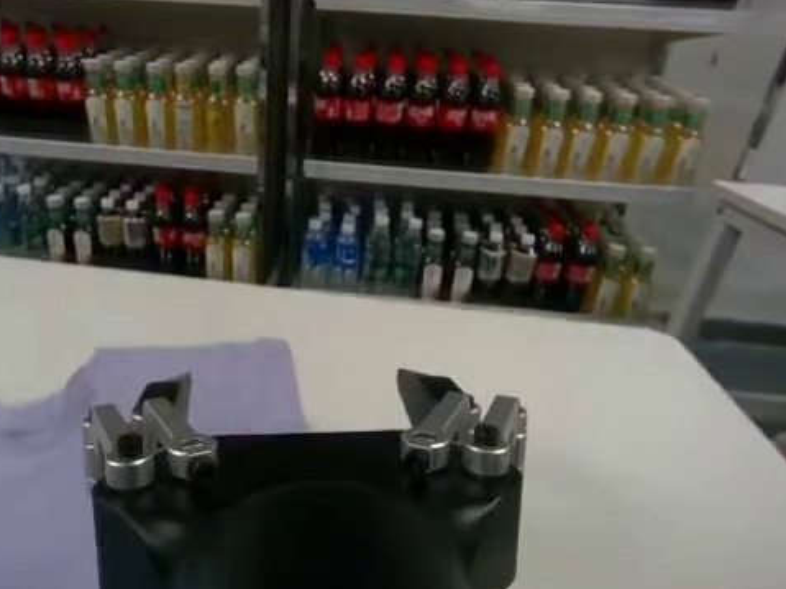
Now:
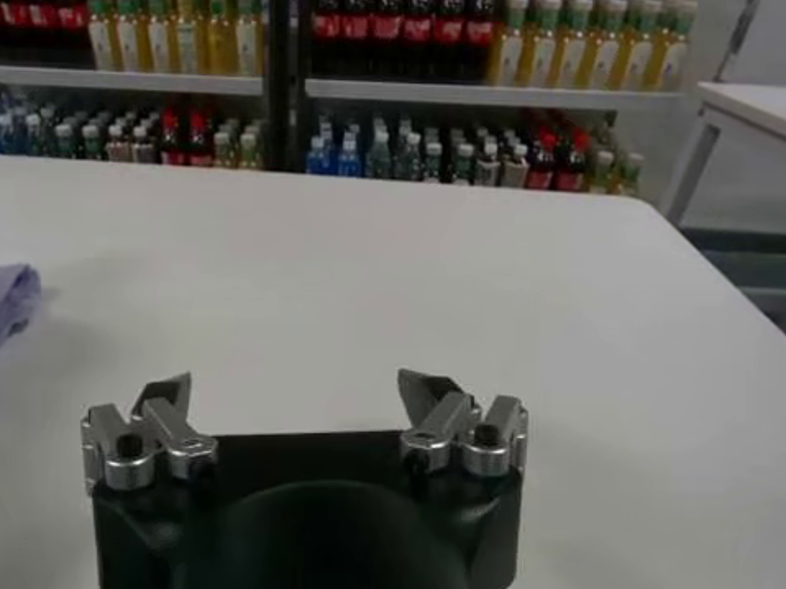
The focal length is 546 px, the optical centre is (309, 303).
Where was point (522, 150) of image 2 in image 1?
[529, 239]
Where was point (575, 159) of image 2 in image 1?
[585, 251]
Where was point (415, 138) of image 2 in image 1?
[417, 223]
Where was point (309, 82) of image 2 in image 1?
[307, 163]
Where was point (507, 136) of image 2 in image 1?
[514, 224]
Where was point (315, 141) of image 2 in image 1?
[313, 222]
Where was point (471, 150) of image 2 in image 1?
[476, 237]
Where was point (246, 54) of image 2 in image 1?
[244, 134]
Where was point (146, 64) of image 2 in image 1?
[142, 140]
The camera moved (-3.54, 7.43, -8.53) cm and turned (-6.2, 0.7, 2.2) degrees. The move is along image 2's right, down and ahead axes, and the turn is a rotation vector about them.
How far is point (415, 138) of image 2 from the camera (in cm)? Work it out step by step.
Match in image 1: (417, 223)
Lens distortion: small
Corrected for the turn = (417, 223) rotated by (6.2, -0.7, -2.2) degrees = (408, 158)
Parallax in y = 158 - 138 = 20 px
Pixels from centre = 158 - 303 = -145 px
Depth = (focal length * move down - pixels from centre * move ahead) / parallax = (546 * 7.43 - (-145) * (-8.53)) / 20 = (4056.78 - 1236.85) / 20 = 2819.93 / 20 = 141.0 cm
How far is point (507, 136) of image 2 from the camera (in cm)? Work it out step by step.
Match in image 1: (514, 224)
Lens distortion: small
Corrected for the turn = (514, 224) rotated by (6.2, -0.7, -2.2) degrees = (507, 155)
Parallax in y = 155 - 136 = 19 px
Pixels from centre = 155 - 303 = -148 px
Depth = (focal length * move down - pixels from centre * move ahead) / parallax = (546 * 7.43 - (-148) * (-8.53)) / 19 = (4056.78 - 1262.44) / 19 = 2794.34 / 19 = 147.1 cm
